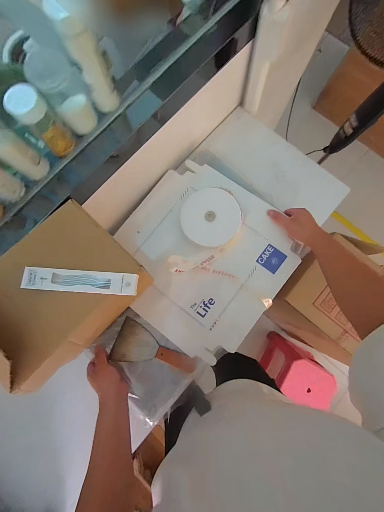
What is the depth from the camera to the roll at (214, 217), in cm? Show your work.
Opposite edges: (180, 217), (242, 217)
Actual span across the line of sight ≈ 15.2 cm
Span in the image = 242 - 180 = 62 px
Focal length ≈ 200 px
Distance = focal length · actual span / span in the image = 200 · 15.2 / 62 = 49.0 cm
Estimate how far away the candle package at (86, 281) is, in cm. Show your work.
Opposite edges: (22, 277), (137, 285)
Actual span across the line of sight ≈ 17.1 cm
Span in the image = √((137 - 22)² + (285 - 277)²) = 115 px
Distance = focal length · actual span / span in the image = 200 · 17.1 / 115 = 29.7 cm
